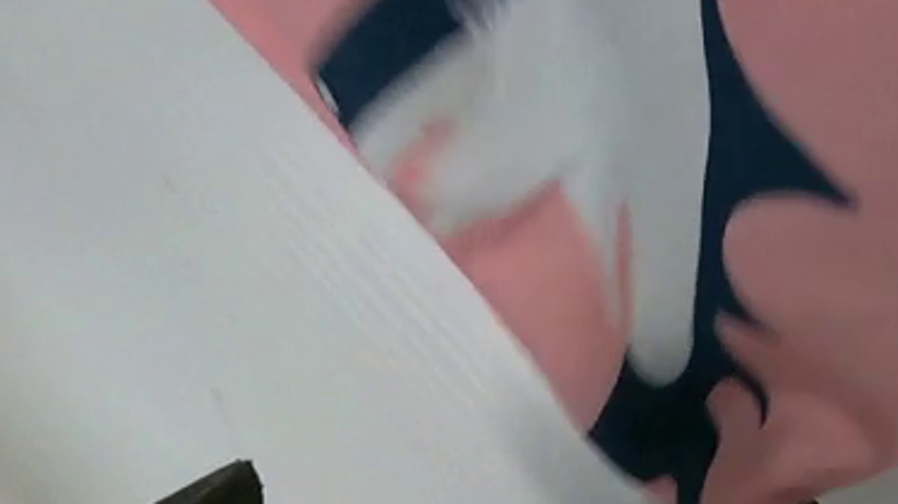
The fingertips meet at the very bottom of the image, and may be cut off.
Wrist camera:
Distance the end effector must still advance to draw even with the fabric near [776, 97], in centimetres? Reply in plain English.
Looking down the gripper's axis, the fingertips are behind the fabric near [776, 97] by 3.3 centimetres.

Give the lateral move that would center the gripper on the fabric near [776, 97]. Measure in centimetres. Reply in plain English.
Taken left-right from the claw, the fabric near [776, 97] is located 4.0 centimetres right.

